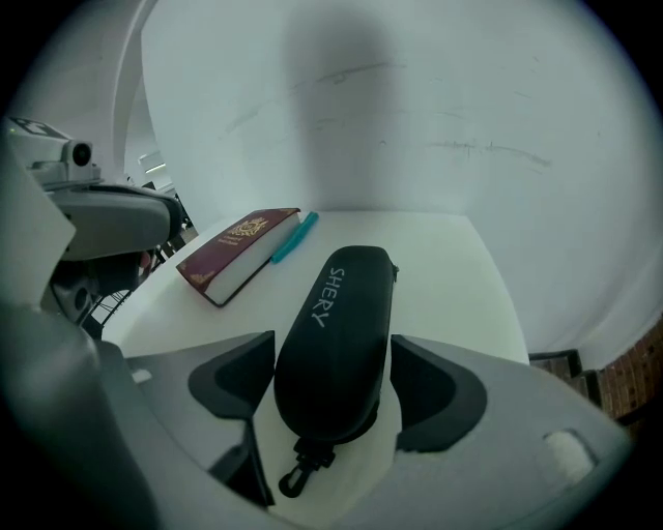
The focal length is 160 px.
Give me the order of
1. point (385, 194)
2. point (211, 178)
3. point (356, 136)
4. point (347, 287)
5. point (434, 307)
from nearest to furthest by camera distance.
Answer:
point (347, 287) → point (434, 307) → point (356, 136) → point (385, 194) → point (211, 178)

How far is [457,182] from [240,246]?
387 millimetres

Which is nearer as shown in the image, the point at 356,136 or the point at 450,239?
the point at 450,239

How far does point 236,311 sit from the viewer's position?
0.576 feet

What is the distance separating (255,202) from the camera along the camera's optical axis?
1.433 ft

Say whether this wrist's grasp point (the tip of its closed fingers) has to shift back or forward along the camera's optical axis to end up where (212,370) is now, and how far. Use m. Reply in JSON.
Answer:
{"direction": "back", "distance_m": 0.055}

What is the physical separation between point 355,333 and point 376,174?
0.295 metres

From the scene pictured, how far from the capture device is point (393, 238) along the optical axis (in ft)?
0.773

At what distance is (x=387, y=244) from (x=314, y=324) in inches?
6.74

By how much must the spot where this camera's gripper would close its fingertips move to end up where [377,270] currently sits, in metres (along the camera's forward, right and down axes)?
(0.014, 0.042, -0.047)

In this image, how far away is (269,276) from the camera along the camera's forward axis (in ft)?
0.709

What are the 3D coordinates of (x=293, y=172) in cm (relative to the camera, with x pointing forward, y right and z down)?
(33.6, -9.3, -21.5)

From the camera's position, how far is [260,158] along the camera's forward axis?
337 mm

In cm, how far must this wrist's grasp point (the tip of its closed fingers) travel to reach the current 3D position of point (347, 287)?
4.0

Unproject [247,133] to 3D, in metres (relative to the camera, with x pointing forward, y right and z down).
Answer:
(0.299, -0.217, -0.330)

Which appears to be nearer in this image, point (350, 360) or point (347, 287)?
point (350, 360)

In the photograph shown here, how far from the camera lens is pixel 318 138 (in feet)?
0.880

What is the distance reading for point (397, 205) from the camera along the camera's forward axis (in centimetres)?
30.1

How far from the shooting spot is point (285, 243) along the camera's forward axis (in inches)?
10.29

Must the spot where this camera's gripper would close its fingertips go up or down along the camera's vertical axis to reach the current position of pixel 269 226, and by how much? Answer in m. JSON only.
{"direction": "up", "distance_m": 0.114}

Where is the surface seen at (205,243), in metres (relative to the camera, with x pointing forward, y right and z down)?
(0.254, -0.246, -0.037)

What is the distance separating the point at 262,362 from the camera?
87 mm

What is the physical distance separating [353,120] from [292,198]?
0.231 metres

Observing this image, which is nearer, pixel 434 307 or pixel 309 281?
pixel 434 307

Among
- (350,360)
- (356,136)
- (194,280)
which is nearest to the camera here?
(350,360)

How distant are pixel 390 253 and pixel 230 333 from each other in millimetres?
226

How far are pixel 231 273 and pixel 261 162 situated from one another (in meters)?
0.321
